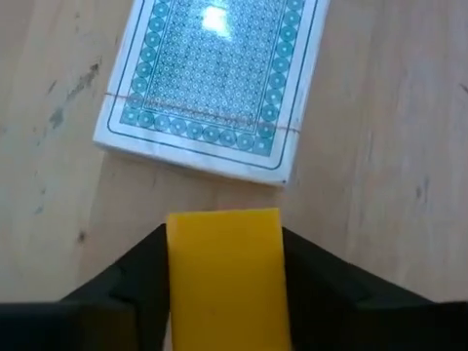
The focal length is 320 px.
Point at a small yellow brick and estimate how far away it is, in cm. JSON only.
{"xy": [225, 278], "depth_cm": 8.4}
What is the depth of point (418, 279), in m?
0.11
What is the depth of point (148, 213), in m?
0.12
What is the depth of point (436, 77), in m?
0.12
